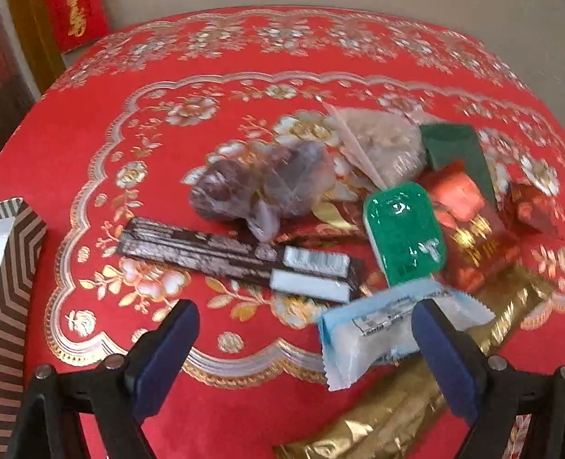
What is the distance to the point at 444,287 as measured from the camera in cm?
13.4

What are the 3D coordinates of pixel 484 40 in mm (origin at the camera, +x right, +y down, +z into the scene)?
(470, -450, 432)

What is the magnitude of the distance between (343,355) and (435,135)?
6.15 inches

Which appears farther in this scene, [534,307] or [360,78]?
[360,78]

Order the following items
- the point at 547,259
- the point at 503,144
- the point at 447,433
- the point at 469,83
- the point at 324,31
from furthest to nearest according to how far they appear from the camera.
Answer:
1. the point at 324,31
2. the point at 469,83
3. the point at 503,144
4. the point at 547,259
5. the point at 447,433

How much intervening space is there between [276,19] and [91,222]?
16.18 inches

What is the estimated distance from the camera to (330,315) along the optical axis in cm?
12.6

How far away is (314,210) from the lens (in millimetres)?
164

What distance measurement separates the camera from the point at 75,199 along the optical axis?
7.17 inches

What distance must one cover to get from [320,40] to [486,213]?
31.9 centimetres

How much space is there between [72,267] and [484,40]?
82.3cm

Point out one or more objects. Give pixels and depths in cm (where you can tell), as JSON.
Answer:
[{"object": "gold foil packet", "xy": [368, 436], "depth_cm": 9.4}, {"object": "striped box", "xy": [14, 274]}, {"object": "table", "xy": [91, 163], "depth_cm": 20.2}, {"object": "red packet", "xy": [476, 238], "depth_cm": 13.5}, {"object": "pale blue-white packet", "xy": [373, 330], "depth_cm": 11.3}]

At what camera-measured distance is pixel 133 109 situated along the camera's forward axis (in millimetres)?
239

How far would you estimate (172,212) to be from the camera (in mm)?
175

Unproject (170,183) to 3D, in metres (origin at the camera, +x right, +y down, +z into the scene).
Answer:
(-0.080, -0.032, 0.188)

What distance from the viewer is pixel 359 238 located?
0.524ft

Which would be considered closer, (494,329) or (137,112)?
(494,329)

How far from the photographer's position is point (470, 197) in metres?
0.139
